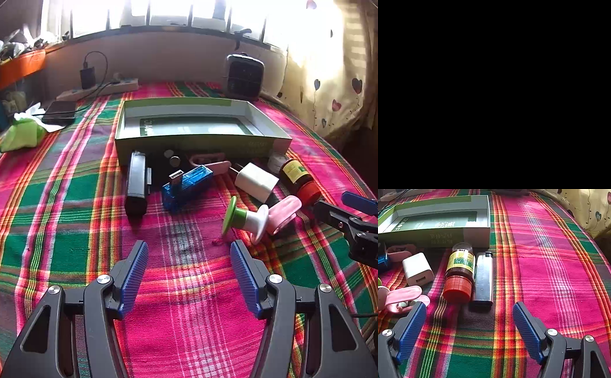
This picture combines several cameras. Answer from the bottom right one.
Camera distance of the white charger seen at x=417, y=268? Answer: Approx. 5.9 inches.
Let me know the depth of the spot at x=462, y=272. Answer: Approx. 5.4 inches.
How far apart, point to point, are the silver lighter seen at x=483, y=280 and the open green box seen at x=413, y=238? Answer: Approx. 5.2 inches.
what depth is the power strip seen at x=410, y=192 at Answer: Approx. 15.9 inches.
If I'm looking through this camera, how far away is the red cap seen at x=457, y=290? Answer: Approx. 5.0 inches.
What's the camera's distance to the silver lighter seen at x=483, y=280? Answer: Approx. 6.2 inches.
